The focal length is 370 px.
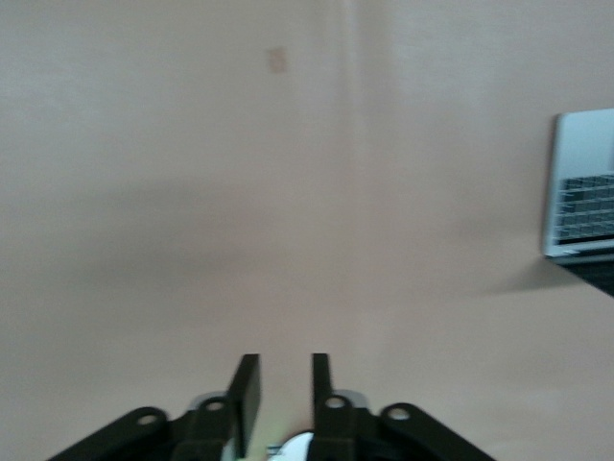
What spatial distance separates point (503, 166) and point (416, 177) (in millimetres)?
123

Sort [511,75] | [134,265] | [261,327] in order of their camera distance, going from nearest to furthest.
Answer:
[511,75], [134,265], [261,327]

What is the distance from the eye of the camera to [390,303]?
0.577 m

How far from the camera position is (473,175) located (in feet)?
1.698

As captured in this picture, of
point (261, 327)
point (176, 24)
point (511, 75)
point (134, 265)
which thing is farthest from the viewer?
point (261, 327)

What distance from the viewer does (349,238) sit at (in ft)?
1.767

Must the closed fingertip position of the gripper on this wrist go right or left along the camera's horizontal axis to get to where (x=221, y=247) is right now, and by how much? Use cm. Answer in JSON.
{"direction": "left", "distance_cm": 11.7}

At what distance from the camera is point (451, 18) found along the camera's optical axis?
0.451m

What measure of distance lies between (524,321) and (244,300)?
45.2cm

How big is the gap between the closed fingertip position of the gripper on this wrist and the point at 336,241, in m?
0.382

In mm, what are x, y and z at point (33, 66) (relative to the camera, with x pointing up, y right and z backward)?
(205, -339, -451)

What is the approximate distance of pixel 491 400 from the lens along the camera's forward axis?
0.651m

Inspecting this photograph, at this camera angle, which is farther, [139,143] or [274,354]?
[274,354]

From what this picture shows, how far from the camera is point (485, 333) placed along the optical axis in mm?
606

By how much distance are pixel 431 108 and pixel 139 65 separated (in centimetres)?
37.3

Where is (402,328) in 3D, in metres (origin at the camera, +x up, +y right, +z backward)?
(-0.150, 0.148, -0.593)

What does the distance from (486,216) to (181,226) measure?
0.439m

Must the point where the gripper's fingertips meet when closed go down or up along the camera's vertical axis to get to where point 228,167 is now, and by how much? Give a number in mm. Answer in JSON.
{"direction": "up", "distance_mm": 152}

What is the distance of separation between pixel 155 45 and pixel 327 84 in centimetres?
21.5

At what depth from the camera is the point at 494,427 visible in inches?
26.38

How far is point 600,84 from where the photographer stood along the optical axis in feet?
1.593

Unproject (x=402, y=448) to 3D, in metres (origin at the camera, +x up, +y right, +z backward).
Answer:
(-0.059, 0.025, -0.101)

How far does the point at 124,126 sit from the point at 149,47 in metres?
0.102

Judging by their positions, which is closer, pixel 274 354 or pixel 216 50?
pixel 216 50

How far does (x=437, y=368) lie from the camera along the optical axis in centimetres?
62.2

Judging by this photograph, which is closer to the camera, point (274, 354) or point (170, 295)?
point (170, 295)

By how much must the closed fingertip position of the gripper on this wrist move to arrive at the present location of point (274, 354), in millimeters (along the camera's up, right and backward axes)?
(-131, -46, -433)
